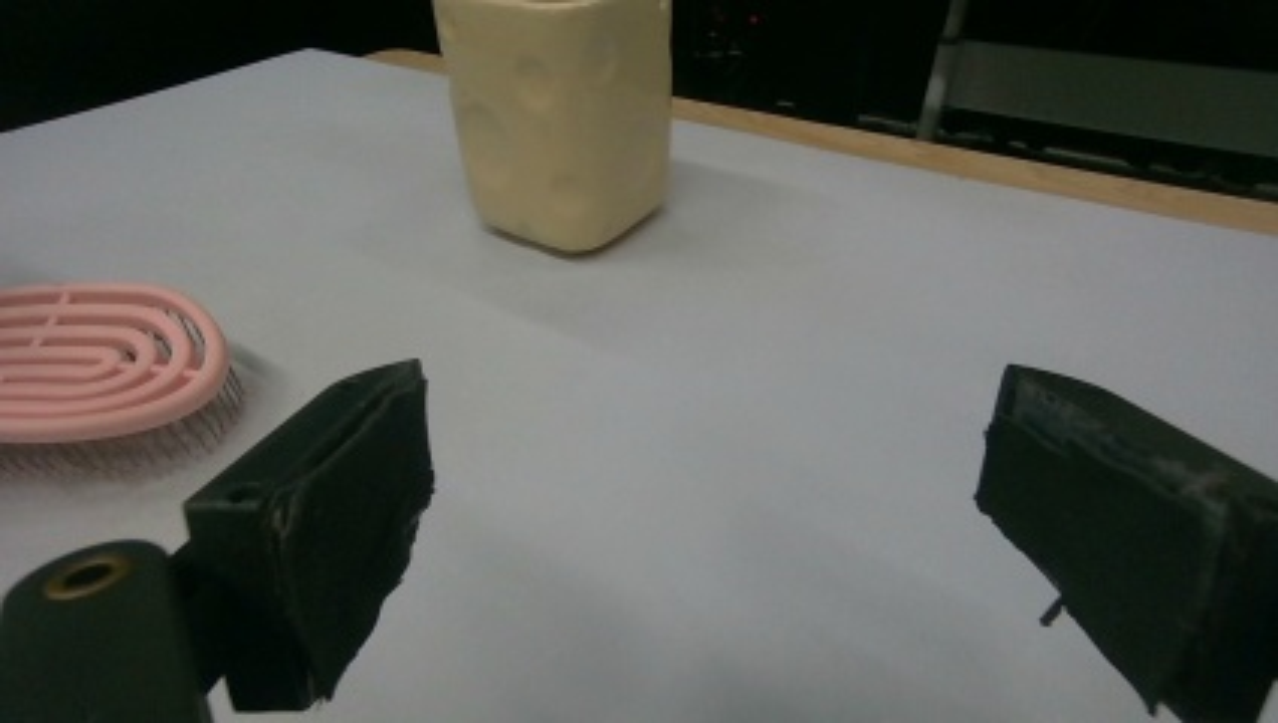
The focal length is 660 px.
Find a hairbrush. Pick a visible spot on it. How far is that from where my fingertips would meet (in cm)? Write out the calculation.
Where the fingertips would meet: at (688, 410), depth ≈ 11.2 cm
Hairbrush: at (122, 393), depth ≈ 20.0 cm
Forward = object depth - fingertip depth = 20.0 - 11.2 = 8.8 cm
Right of the fingertips ≈ -16.7 cm
Down from the fingertips ≈ 0.1 cm
Distance = √(forward² + right² + down²) = √(8.8² + (-16.7)² + 0.1²) = 18.9 cm
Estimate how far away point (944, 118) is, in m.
1.617
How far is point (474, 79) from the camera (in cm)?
27.5
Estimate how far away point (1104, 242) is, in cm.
31.3
